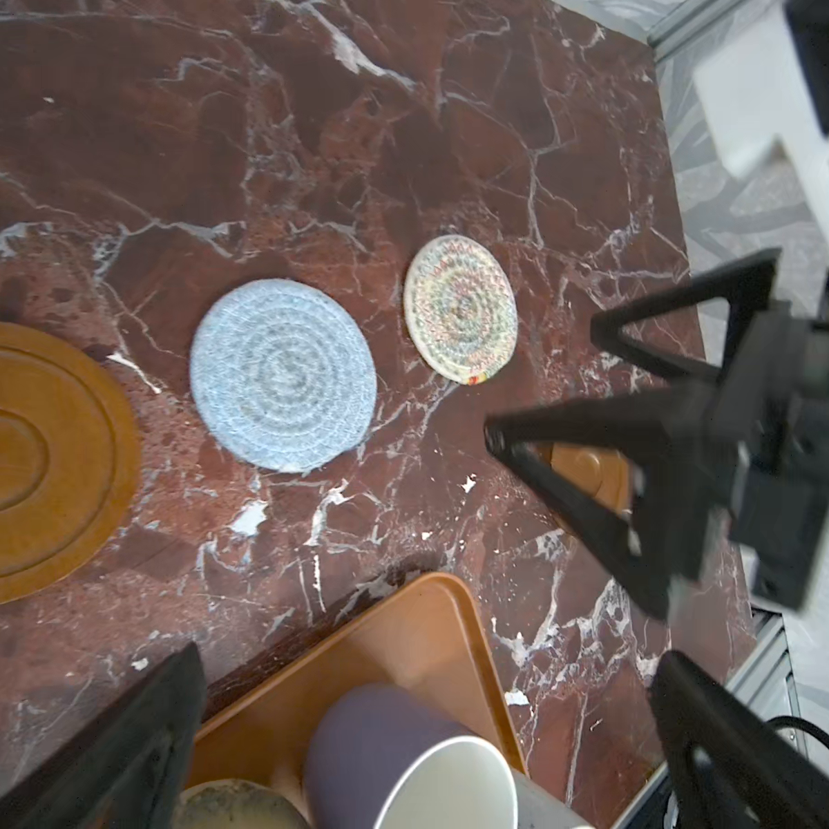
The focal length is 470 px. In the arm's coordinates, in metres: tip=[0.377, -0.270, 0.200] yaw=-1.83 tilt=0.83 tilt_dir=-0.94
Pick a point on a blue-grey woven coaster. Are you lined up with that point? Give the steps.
Blue-grey woven coaster: pixel (283, 378)
Where the gripper would land if lowered vertically: (218, 563)
Offset right in the picture ≈ 0.027 m
Offset up in the picture ≈ 0.095 m
Picture right, in the arm's axes = (cos(yaw), sin(yaw)) = (cos(-1.83), sin(-1.83)) = (-0.256, -0.967)
Picture up, in the arm's axes = (-sin(yaw), cos(yaw)) = (0.967, -0.256)
Move = offset right × picture right + offset up × picture up = 0.027 × (-0.256, -0.967) + 0.095 × (0.967, -0.256) = (0.085, -0.050) m
Goal = tip + move = (0.377, -0.270) + (0.085, -0.050) = (0.462, -0.320) m
Distance to move = √(0.085² + (-0.050)²) = 0.099 m
Lined up (within 0.02 m)? 0.099 ≥ 0.02, so no
